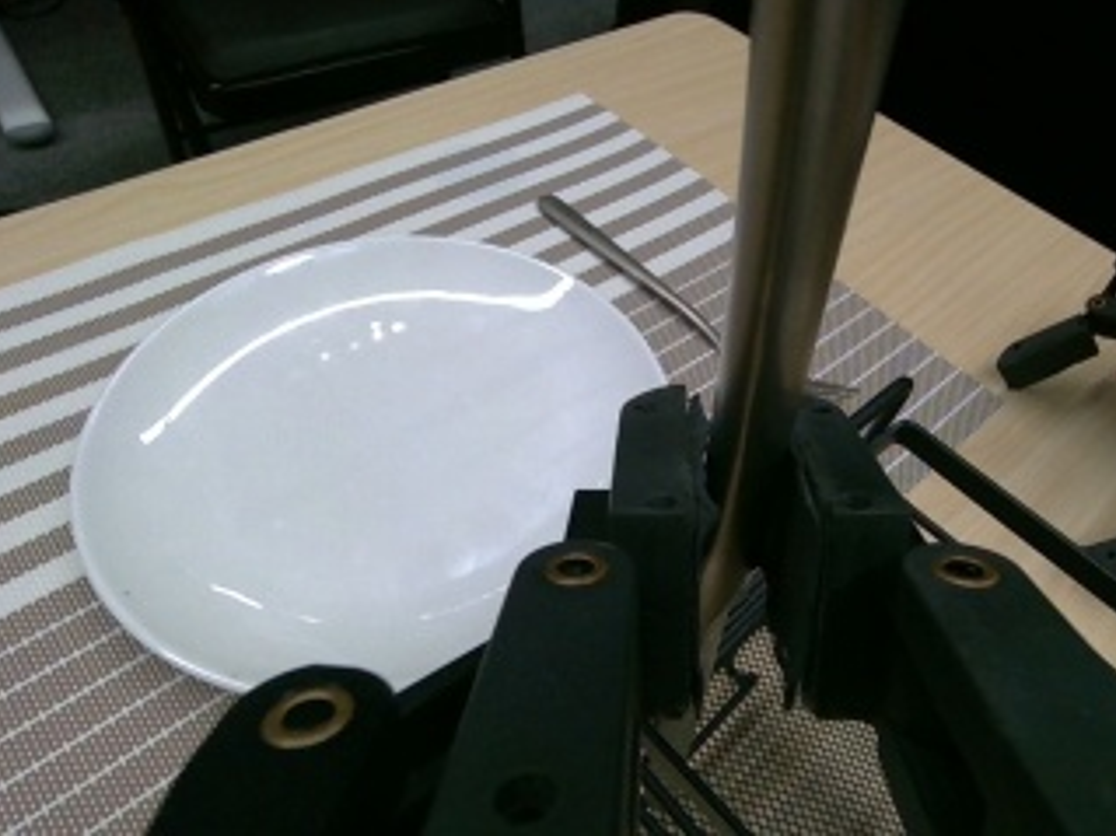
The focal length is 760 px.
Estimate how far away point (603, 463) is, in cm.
28.5
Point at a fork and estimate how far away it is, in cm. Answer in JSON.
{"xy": [564, 215], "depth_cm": 37.4}
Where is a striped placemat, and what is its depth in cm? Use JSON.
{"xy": [68, 722], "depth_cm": 21.4}
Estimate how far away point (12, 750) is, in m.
0.208
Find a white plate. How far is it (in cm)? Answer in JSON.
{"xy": [351, 424], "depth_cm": 28.2}
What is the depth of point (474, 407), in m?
0.294
